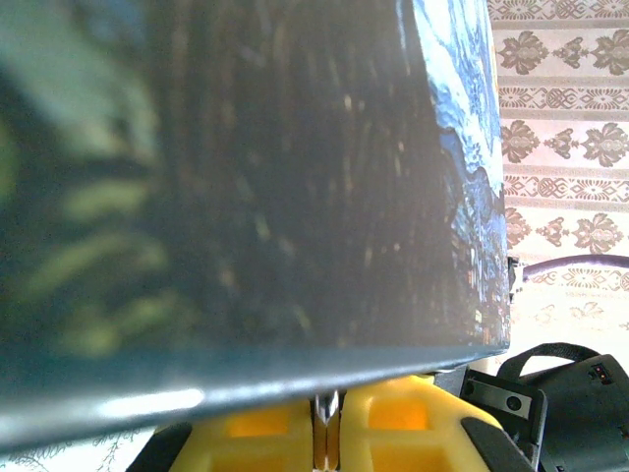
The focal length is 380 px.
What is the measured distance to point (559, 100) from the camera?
60.2cm

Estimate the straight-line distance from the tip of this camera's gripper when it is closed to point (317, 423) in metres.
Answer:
0.03

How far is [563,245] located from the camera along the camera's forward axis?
0.61 meters

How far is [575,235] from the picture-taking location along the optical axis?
0.60 meters

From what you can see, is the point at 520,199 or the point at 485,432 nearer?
the point at 485,432

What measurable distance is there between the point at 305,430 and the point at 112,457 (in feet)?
0.38

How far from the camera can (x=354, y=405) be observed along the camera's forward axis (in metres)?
0.07

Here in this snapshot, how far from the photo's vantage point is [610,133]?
23.27 inches

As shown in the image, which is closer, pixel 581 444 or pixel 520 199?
pixel 581 444

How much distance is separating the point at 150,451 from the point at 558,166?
0.70m

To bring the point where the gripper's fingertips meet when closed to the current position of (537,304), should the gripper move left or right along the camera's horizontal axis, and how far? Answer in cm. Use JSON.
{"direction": "right", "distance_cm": 35.5}

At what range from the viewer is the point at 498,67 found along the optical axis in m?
0.61

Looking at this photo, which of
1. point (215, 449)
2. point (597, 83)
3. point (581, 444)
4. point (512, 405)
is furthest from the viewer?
point (597, 83)

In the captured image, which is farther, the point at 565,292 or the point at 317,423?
the point at 565,292

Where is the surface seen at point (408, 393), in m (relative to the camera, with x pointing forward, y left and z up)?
(0.072, -0.017, -0.030)

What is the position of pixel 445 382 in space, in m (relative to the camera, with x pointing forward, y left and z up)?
(0.140, -0.047, -0.053)

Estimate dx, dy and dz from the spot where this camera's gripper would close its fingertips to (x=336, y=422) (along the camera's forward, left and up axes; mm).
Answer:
(-26, -2, 1)

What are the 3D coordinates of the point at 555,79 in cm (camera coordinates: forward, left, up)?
(60.2, -37.8, 25.0)

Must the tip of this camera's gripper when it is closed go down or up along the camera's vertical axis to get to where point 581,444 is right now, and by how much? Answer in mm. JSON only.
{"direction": "down", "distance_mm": 74}

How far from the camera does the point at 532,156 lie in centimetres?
61.1

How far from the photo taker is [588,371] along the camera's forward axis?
8.28 inches

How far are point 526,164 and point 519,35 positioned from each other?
0.21 metres

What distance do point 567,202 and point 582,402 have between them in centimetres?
49.8

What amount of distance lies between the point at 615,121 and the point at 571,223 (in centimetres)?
17.0

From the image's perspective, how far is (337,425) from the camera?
0.221ft

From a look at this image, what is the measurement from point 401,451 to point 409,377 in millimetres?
21

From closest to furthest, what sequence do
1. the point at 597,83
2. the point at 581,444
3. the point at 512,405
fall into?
the point at 512,405, the point at 581,444, the point at 597,83
